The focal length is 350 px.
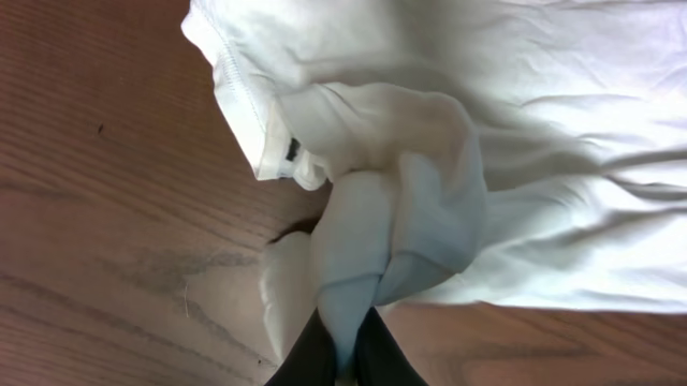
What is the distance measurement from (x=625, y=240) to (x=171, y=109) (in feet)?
1.047

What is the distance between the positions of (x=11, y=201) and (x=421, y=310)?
0.281 m

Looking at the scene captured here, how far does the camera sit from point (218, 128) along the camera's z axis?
0.751 feet

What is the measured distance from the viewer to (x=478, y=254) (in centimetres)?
23.6

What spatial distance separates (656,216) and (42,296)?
0.419 metres

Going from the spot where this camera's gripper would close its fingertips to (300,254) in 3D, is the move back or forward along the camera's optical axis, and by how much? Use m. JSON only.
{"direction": "forward", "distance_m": 0.136}

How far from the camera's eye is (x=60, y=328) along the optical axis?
0.230 m

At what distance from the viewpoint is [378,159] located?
9.10 inches

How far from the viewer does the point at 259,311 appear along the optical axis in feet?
0.768

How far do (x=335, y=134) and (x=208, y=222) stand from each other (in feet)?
0.335

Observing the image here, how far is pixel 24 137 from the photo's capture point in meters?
0.224

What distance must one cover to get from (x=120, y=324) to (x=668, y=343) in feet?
1.246

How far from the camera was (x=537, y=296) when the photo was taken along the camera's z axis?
0.784 ft

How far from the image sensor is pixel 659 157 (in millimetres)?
239

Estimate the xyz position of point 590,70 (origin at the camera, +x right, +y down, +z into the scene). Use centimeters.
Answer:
(16.6, -8.4, 23.5)

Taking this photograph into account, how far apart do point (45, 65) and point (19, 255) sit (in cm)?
12.5

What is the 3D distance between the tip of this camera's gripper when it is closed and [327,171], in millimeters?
144

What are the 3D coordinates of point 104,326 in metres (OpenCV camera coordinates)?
(-0.162, 0.089, 0.231)

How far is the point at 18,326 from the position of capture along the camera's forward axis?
22.9 centimetres

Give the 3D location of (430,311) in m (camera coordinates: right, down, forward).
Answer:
(0.058, 0.081, 0.238)

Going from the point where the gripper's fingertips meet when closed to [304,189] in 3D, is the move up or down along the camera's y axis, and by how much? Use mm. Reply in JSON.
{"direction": "up", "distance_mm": 37}

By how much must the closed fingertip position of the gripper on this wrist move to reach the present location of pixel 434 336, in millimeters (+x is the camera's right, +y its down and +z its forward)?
(61, 64, 144)
